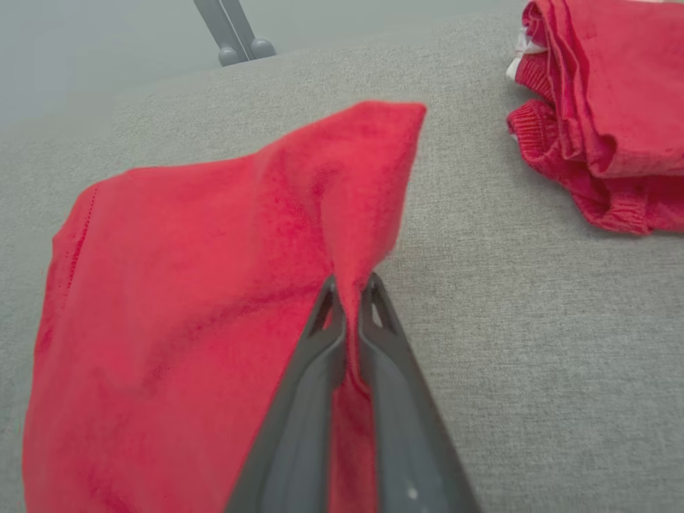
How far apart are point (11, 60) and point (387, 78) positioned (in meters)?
0.86

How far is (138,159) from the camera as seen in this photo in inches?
11.86

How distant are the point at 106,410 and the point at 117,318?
0.04 meters

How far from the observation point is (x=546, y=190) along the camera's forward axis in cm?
19.9

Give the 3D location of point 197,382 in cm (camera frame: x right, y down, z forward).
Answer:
(-5.8, 5.1, 14.0)

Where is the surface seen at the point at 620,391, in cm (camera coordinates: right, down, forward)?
(11.9, 5.8, 14.8)

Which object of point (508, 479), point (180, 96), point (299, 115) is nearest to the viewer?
point (508, 479)

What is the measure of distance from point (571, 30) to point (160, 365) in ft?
0.87

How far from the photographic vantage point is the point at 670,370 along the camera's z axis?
0.482 ft

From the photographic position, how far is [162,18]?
2.033 ft

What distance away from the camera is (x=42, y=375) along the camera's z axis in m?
0.17

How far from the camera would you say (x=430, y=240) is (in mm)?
199

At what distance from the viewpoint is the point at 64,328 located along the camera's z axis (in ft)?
0.54

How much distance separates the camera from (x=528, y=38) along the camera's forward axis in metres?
0.21

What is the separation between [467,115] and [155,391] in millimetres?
245

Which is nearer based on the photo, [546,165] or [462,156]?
[546,165]

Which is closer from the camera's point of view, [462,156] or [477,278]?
[477,278]

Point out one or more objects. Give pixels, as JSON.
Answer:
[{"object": "cloth", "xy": [203, 286]}]
